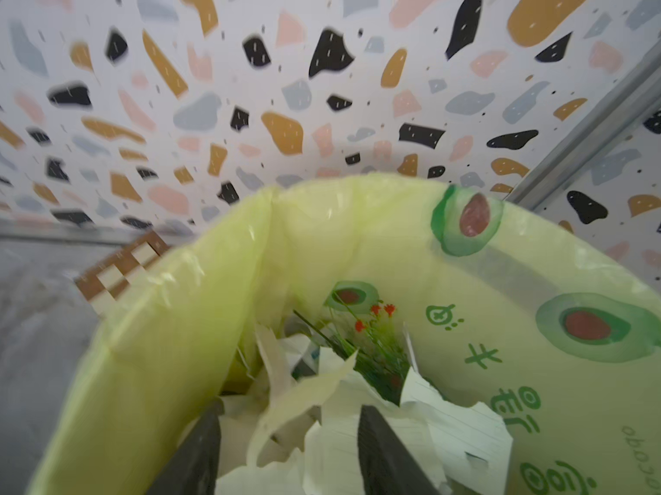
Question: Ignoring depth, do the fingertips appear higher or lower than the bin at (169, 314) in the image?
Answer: lower

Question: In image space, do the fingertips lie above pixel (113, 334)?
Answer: no

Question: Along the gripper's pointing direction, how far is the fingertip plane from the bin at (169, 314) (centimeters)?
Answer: 3.1

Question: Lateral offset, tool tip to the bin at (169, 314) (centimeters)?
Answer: left: 5.0

